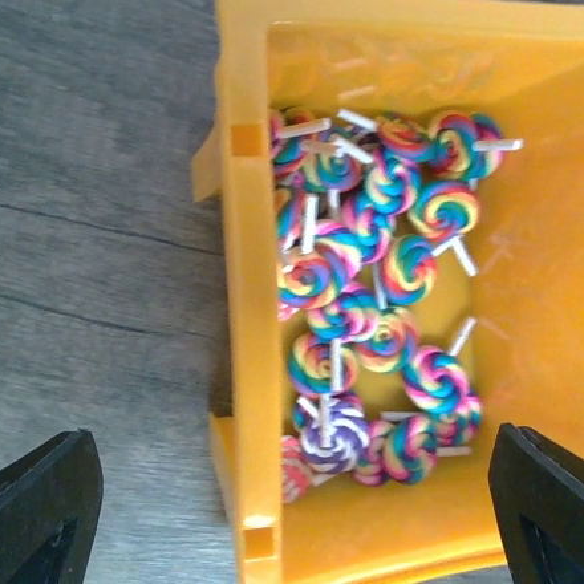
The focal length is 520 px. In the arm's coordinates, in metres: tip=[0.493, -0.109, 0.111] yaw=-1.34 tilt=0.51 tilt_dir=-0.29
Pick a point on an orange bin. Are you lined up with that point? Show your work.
Orange bin: at (560, 357)
Spot straight below the gripper: (271, 427)
Offset right in the picture ≈ 0.103 m
Offset up in the picture ≈ 0.006 m
Picture right, in the arm's axes = (cos(yaw), sin(yaw)) = (cos(-1.34), sin(-1.34)) = (0.229, -0.973)
Picture up, in the arm's axes = (-sin(yaw), cos(yaw)) = (0.973, 0.229)
Move = offset right × picture right + offset up × picture up = 0.103 × (0.229, -0.973) + 0.006 × (0.973, 0.229) = (0.029, -0.099) m
Target = tip + move = (0.493, -0.109) + (0.029, -0.099) = (0.522, -0.208) m
Distance to move = √(0.029² + (-0.099)²) = 0.103 m
Lined up (within 0.02 m)? 0.103 ≥ 0.02, so no
